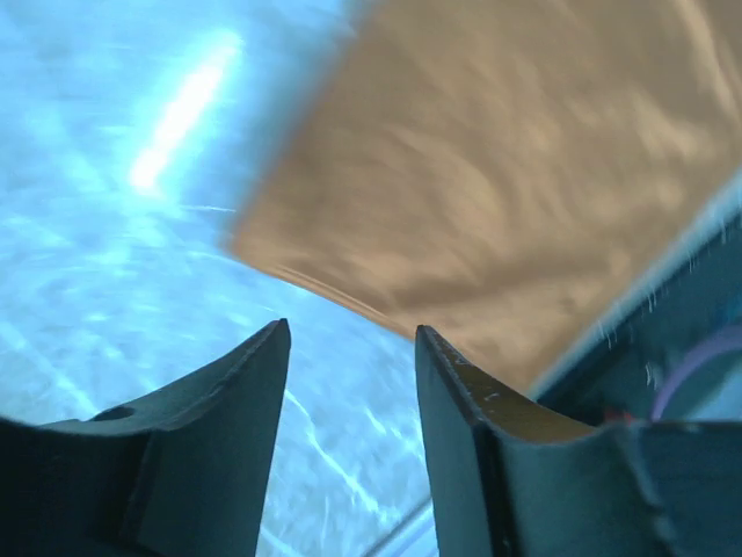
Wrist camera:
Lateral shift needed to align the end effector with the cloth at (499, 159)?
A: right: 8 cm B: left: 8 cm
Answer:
A
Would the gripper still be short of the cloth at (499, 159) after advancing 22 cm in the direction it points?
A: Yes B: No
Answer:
B
